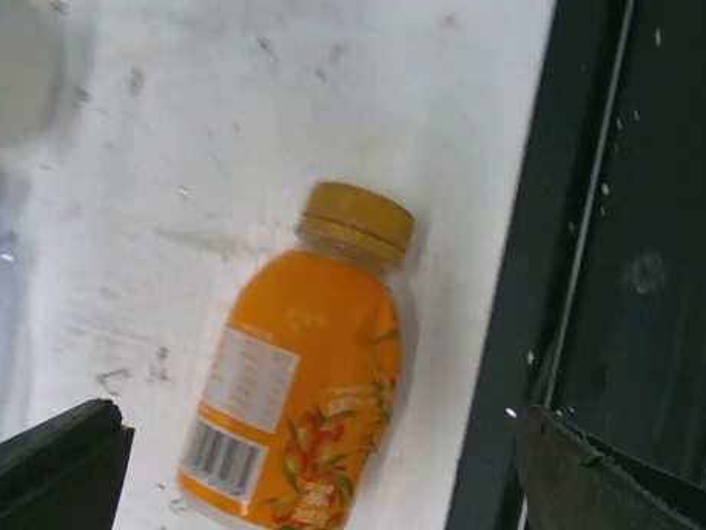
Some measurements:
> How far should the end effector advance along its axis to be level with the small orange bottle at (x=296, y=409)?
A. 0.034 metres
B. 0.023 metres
A
